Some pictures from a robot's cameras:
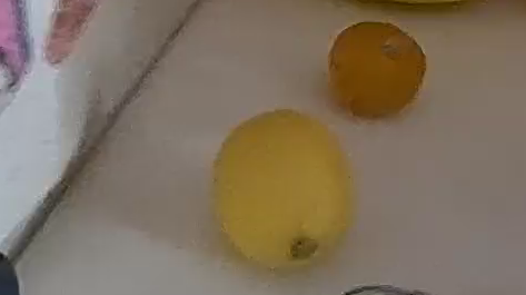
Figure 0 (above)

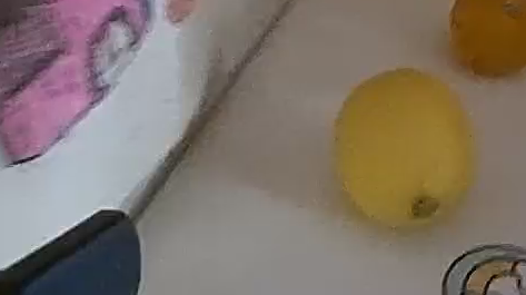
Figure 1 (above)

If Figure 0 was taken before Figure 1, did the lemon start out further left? Yes.
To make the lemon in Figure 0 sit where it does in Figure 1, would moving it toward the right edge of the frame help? Yes.
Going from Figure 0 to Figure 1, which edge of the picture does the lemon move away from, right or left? Left.
